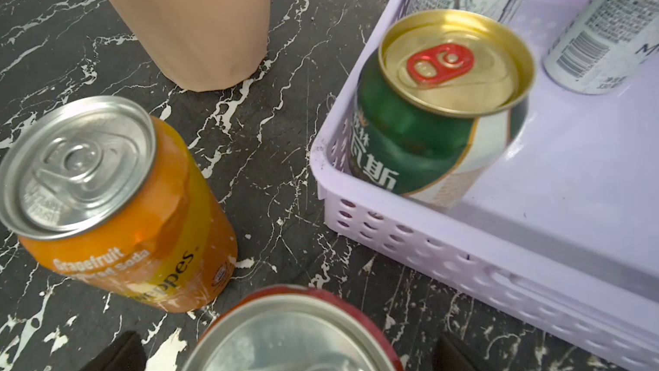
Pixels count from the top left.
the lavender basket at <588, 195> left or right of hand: Right.
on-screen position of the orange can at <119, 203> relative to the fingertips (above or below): Above.
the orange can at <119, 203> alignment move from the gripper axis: Left 5.5 centimeters, up 4.0 centimeters.
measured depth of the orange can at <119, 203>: 9.4 centimeters.
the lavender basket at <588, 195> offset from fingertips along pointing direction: 11.6 centimeters.
